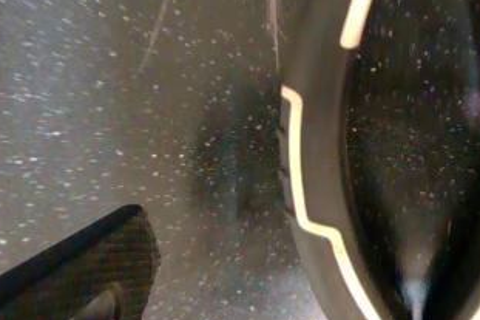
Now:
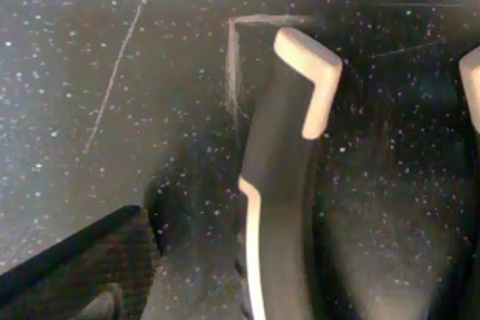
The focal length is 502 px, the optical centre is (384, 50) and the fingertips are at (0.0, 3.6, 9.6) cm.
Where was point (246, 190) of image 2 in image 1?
[288, 96]
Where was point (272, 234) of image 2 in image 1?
[312, 135]
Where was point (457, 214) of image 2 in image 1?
[478, 130]
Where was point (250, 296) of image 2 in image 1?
[292, 192]
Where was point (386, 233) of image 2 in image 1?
[413, 147]
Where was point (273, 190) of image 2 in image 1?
[314, 96]
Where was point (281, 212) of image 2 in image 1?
[321, 116]
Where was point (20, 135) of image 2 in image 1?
[83, 54]
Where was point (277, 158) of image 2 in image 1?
[317, 66]
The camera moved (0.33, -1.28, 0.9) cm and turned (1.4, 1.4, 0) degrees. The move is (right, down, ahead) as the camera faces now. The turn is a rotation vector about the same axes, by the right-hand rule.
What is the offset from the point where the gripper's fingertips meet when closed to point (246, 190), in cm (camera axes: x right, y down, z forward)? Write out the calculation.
Match in image 1: (288, 96)
Lens distortion: small
With the camera's turn undone = (288, 96) rotated by (-1.4, -1.4, 0) degrees = (275, 109)
Parallax in y = 109 - 190 = -81 px
Pixels from centre = 109 - 50 = 59 px
Depth = (focal length * move down - pixels from centre * move ahead) / parallax = (502 * (-1.28) - 59 * 0.9) / (-81) = (-642.56 - 53.1) / (-81) = -695.66 / (-81) = 8.6 cm
Right of the camera = (x - centre x) * depth / focal length = (246 - 384) * 8.6 / 502 = -2.4 cm
Down from the camera = (y - centre y) * depth / focal length = (190 - 50) * 8.6 / 502 = 2.4 cm
From the fingertips = (right, down, depth) - fingertips = (-2.4, 2.4, 8.6) - (0.0, 3.6, 9.6) = (-2.4, -1.2, -1.0) cm
Between the fingers? maybe
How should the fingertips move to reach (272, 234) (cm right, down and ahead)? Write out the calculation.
Match in image 1: (312, 135)
Lens distortion: small
With the camera's turn undone = (312, 135) rotated by (-1.4, -1.4, 0) degrees = (299, 148)
Parallax in y = 148 - 234 = -86 px
Pixels from centre = 148 - 50 = 98 px
Depth = (focal length * move down - pixels from centre * move ahead) / parallax = (502 * (-1.28) - 98 * 0.9) / (-86) = (-642.56 - 88.2) / (-86) = -730.76 / (-86) = 8.5 cm
Right of the camera = (x - centre x) * depth / focal length = (272 - 384) * 8.5 / 502 = -1.9 cm
Down from the camera = (y - centre y) * depth / focal length = (234 - 50) * 8.5 / 502 = 3.1 cm
From the fingertips = (right, down, depth) - fingertips = (-1.9, 3.1, 8.5) - (0.0, 3.6, 9.6) = (-1.9, -0.5, -1.1) cm
Between the fingers? yes
